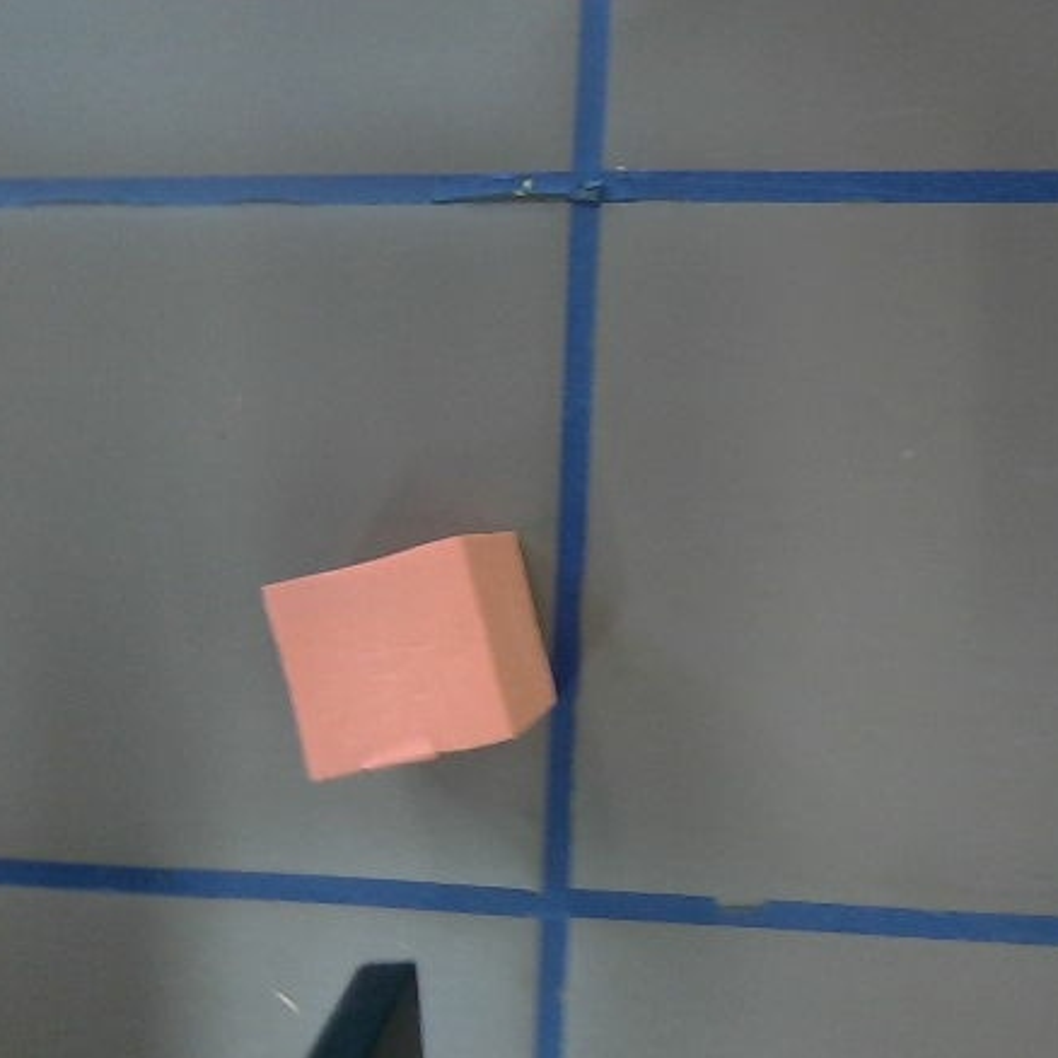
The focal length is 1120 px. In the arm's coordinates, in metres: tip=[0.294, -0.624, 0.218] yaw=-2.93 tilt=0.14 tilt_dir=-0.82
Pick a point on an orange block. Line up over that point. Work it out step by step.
Orange block: at (411, 648)
Where the gripper would land: (761, 761)
Offset right in the picture ≈ -0.097 m
Offset up in the picture ≈ 0.042 m
Picture right, in the arm's axes = (cos(yaw), sin(yaw)) = (cos(-2.93), sin(-2.93)) = (-0.978, -0.210)
Picture up, in the arm's axes = (-sin(yaw), cos(yaw)) = (0.210, -0.978)
Move = offset right * picture right + offset up * picture up = -0.097 * (-0.978, -0.210) + 0.042 * (0.210, -0.978) = (0.104, -0.021) m
New position = tip + move = (0.294, -0.624) + (0.104, -0.021) = (0.398, -0.645) m
Length of the move = sqrt(0.104^2 + (-0.021)^2) = 0.106 m
Lined up before the move (within 0.02 m)? 0.106 >= 0.02, so no
